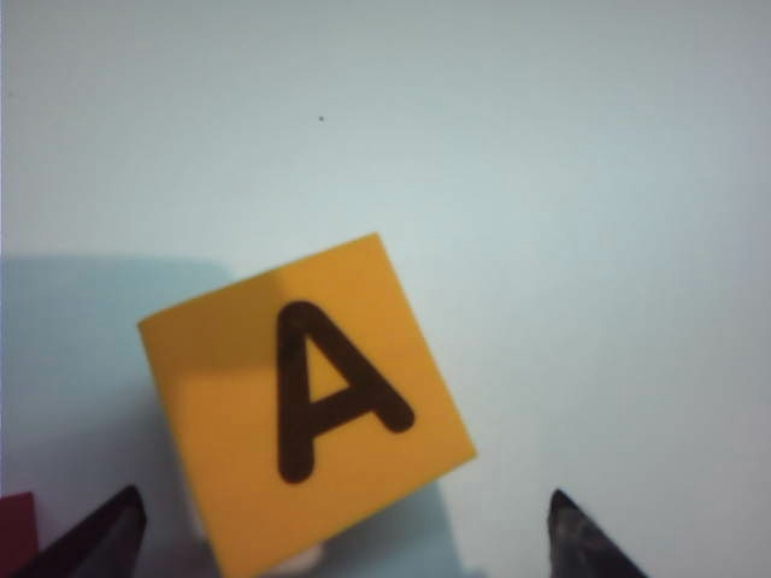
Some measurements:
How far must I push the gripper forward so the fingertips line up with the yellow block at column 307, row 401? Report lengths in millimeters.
9 mm.
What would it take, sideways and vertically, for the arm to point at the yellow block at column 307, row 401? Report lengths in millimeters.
Left by 6 mm and up by 16 mm.
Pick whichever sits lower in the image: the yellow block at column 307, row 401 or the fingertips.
The fingertips.
